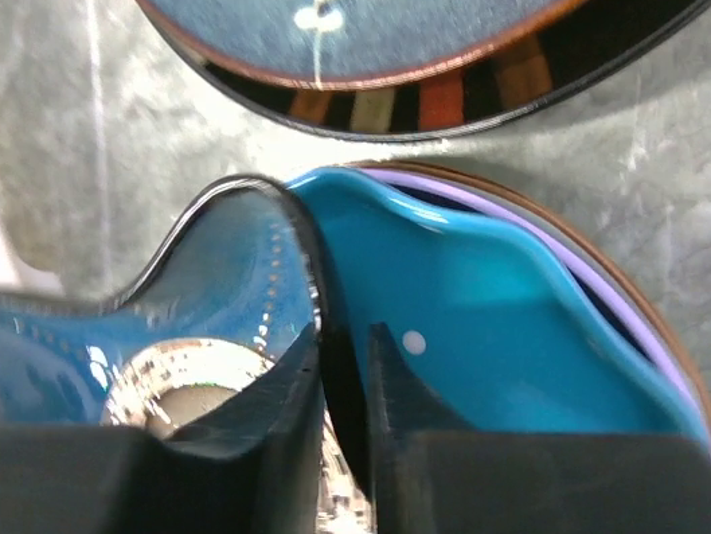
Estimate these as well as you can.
Report the depth value at the surface at (221, 264). I need it in centimetres. No need to be exact. Just the number. 16
Work out how far the surface at (674, 210) is from the surface at (221, 264). I need it in centimetres. No need to be exact. Just the number. 13
Depth order question: does the surface at (551, 69) come after the surface at (674, 210) going away from the camera? Answer yes or no. no
